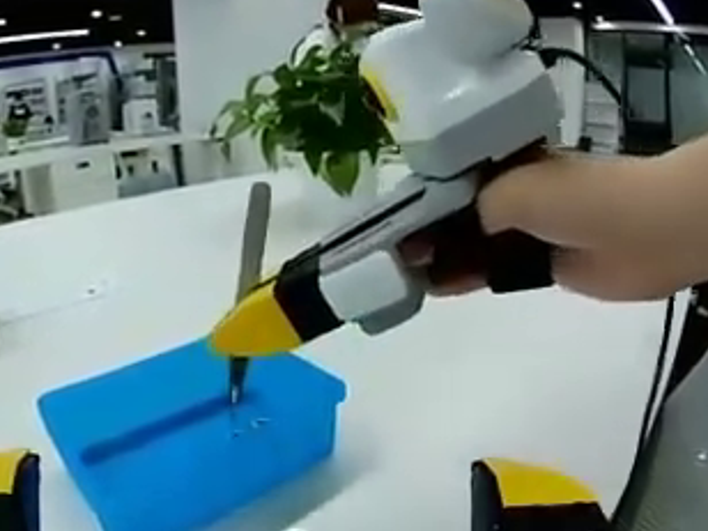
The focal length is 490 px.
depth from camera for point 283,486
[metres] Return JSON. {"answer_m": 0.277}
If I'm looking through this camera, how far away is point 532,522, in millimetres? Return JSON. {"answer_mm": 82}
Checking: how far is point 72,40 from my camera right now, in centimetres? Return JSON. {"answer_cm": 418.2}
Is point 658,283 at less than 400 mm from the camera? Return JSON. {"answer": true}
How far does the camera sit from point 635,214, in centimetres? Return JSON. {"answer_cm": 15.2}
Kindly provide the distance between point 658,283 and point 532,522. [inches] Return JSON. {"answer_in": 4.6}
